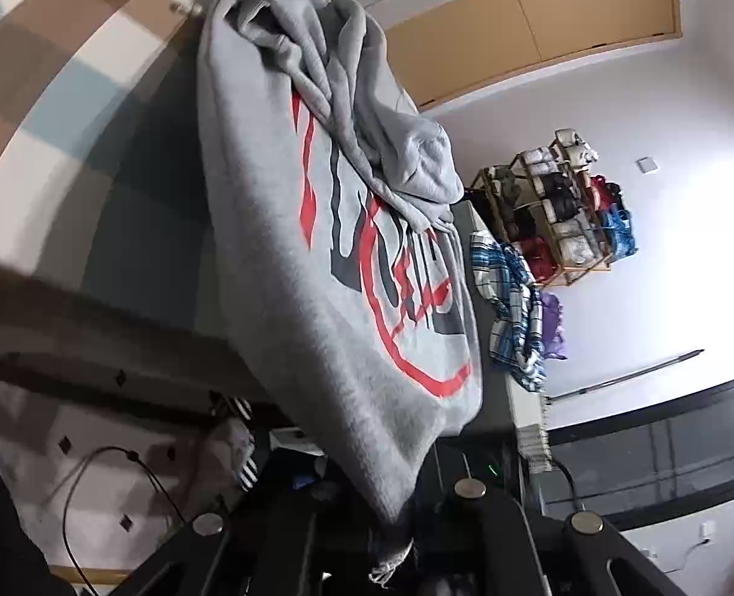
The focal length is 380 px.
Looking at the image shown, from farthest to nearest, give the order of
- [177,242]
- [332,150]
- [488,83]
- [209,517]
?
[488,83] → [332,150] → [177,242] → [209,517]

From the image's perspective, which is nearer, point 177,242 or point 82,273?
point 82,273

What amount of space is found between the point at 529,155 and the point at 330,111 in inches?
59.80

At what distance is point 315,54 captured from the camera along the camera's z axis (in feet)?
0.867

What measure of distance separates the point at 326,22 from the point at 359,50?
67 mm

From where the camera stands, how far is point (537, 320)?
523 mm

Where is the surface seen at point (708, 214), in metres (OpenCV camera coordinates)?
(1.593, -0.437, 1.193)

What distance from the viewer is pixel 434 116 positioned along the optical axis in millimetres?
2290

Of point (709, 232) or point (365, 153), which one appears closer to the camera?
point (365, 153)

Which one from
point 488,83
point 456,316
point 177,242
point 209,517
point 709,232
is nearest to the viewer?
point 209,517

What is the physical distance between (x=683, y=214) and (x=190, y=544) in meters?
1.999

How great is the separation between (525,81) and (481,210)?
1.121 metres

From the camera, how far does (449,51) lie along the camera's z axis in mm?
1821

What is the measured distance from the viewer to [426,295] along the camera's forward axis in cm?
40.5

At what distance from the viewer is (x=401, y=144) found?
12.50 inches

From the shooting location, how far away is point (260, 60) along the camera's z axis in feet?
0.726

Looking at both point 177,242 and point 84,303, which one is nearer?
point 84,303

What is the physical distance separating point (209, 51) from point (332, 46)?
18.6cm

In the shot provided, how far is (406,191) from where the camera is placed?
1.200ft

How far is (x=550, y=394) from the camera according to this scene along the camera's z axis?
1.391 meters

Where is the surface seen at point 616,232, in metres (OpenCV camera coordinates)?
(0.971, -0.274, 1.231)

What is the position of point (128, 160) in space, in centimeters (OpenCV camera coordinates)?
(-10.8, -6.3, 13.7)

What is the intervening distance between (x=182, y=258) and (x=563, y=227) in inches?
60.51
